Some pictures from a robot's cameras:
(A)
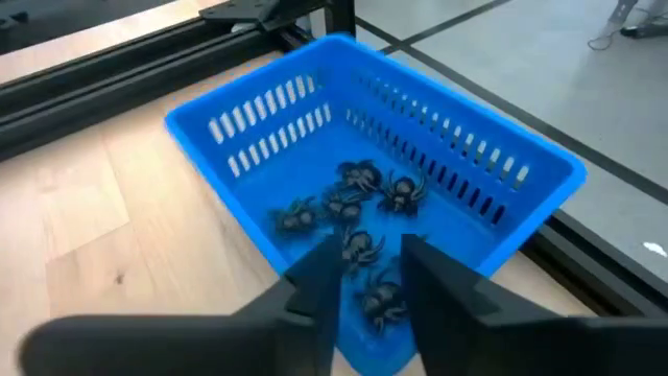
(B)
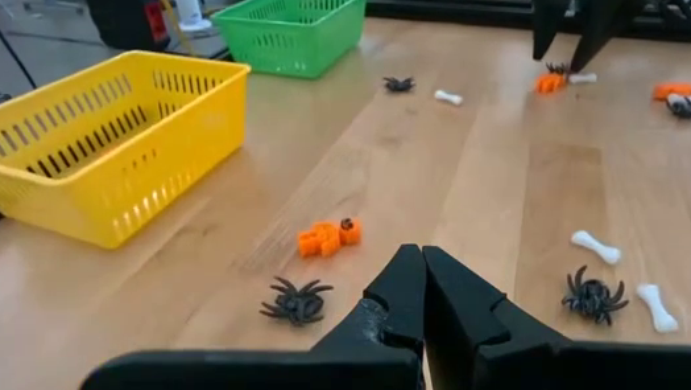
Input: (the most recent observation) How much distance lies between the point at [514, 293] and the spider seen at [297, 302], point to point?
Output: roughly 10.2 centimeters
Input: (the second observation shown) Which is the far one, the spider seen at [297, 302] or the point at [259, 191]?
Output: the point at [259, 191]
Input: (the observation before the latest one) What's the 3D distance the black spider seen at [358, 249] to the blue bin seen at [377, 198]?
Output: roughly 3.5 centimeters
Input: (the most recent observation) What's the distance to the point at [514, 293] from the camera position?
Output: roughly 19.6 centimeters
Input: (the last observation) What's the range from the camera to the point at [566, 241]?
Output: roughly 22.2 centimeters
